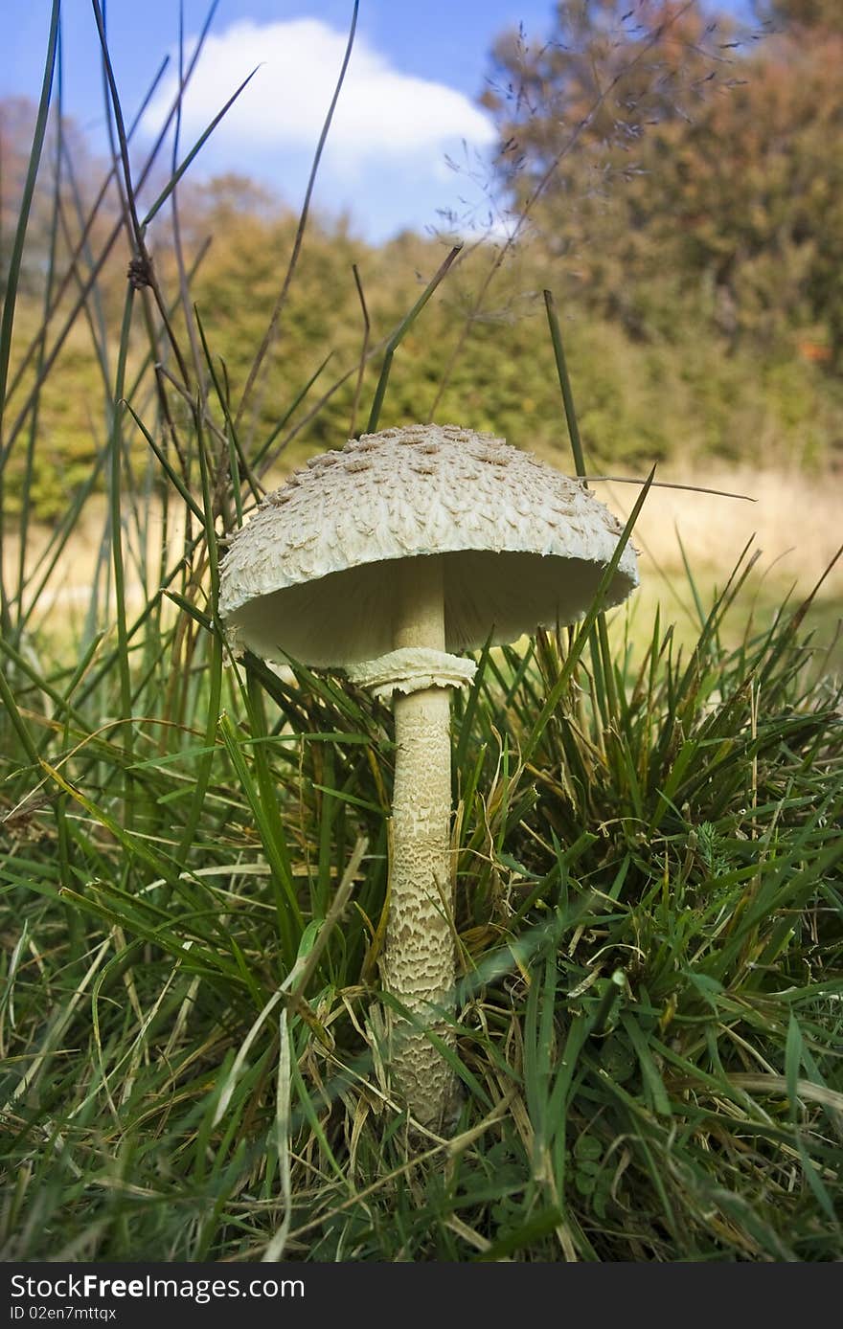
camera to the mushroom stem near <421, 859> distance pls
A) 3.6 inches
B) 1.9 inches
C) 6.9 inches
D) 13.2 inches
D
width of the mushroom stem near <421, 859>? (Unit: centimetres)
2.0 centimetres
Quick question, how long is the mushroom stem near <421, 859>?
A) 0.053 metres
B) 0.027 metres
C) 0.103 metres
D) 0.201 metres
D
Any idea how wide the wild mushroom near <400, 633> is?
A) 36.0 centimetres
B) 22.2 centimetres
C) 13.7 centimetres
C
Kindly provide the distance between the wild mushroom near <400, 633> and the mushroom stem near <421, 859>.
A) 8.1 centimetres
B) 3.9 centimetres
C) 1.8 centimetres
A
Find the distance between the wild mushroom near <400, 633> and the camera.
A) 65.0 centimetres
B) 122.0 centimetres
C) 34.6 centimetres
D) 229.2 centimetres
C
